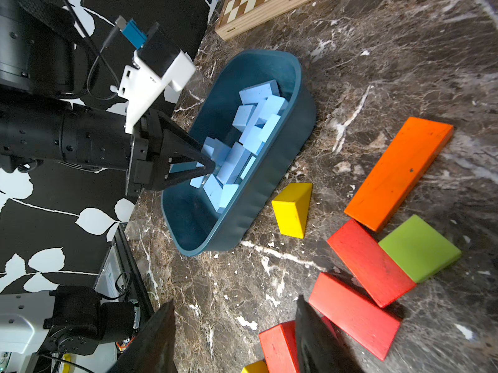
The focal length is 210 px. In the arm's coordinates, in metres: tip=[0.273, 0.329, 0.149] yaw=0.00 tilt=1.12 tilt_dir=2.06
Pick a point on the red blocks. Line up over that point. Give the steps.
Red blocks: at (355, 313)
Spot straight below the gripper: (333, 307)
Offset right in the picture ≈ 0.016 m
Offset up in the picture ≈ -0.004 m
Picture right, in the arm's axes = (cos(yaw), sin(yaw)) = (cos(0.00), sin(0.00)) = (1.000, 0.000)
Picture up, in the arm's axes = (-sin(yaw), cos(yaw)) = (0.000, 1.000)
Move = offset right * picture right + offset up * picture up = 0.016 * (1.000, 0.000) + (-0.004) * (0.000, 1.000) = (0.016, -0.004) m
New position = tip + move = (0.273, 0.329) + (0.016, -0.004) = (0.289, 0.325) m
Distance to move = sqrt(0.016^2 + (-0.004)^2) = 0.016 m
Lined up already (within 0.02 m)? 0.016 < 0.02, so yes
